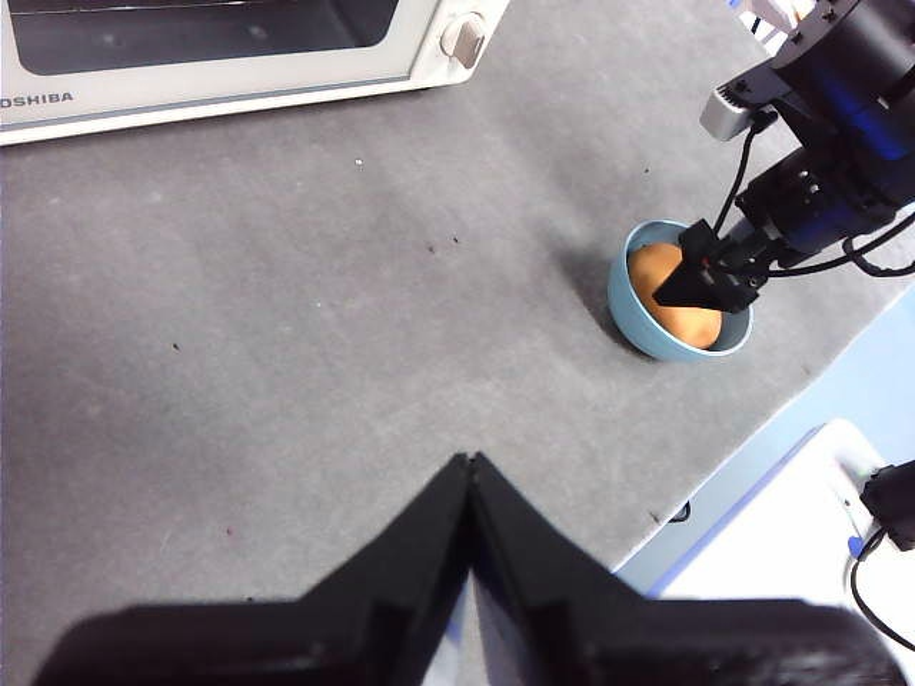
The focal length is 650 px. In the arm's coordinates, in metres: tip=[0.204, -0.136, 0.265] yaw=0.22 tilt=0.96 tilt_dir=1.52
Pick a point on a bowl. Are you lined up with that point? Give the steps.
Bowl: pixel (638, 322)
Spot straight below the gripper: (286, 655)
Gap right in the image ≈ 0.214 m
Gap up in the image ≈ 0.225 m
Image right, in the arm's axes = (cos(yaw), sin(yaw)) = (cos(0.22), sin(0.22)) = (0.976, 0.218)
Image up, in the arm's axes = (-sin(yaw), cos(yaw)) = (-0.218, 0.976)
Move = gap right × image right + gap up × image up = 0.214 × (0.976, 0.218) + 0.225 × (-0.218, 0.976) = (0.160, 0.266) m
New position = tip + move = (0.204, -0.136) + (0.160, 0.266) = (0.364, 0.130) m
Distance to move = √(0.160² + 0.266²) = 0.310 m
Lined up (within 0.02 m)? 0.310 ≥ 0.02, so no
